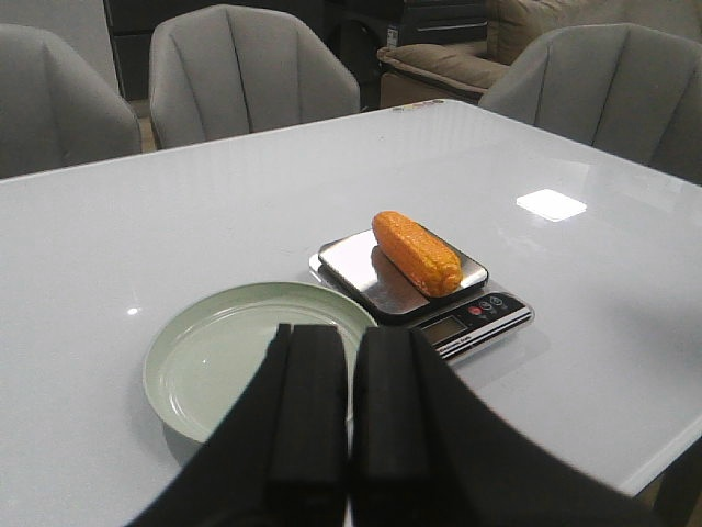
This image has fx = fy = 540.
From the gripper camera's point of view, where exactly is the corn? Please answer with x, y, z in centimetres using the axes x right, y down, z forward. 6.4, 1.5, 49.9
